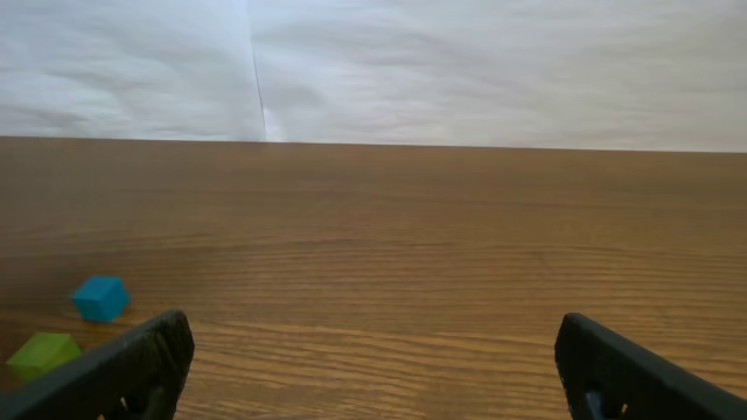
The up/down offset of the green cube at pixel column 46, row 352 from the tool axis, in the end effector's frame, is 13.5 cm down.
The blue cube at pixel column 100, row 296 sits 31.0 cm from the gripper's fingertips.
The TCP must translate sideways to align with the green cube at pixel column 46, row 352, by 22.7 cm left.
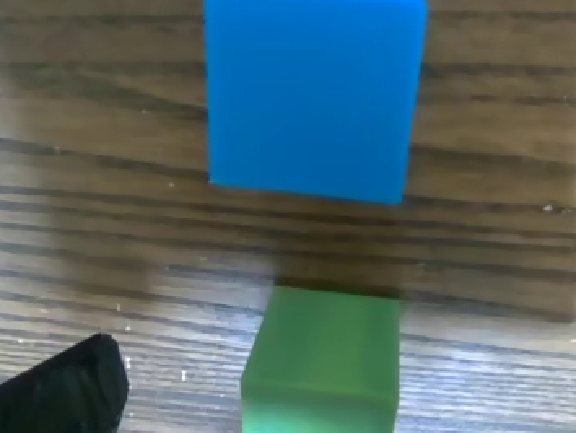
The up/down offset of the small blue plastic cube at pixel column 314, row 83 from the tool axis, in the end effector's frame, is 5.5 cm up.
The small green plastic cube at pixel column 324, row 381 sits 1.2 cm from the gripper's fingertips.
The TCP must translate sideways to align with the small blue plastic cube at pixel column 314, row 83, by 0.6 cm left.
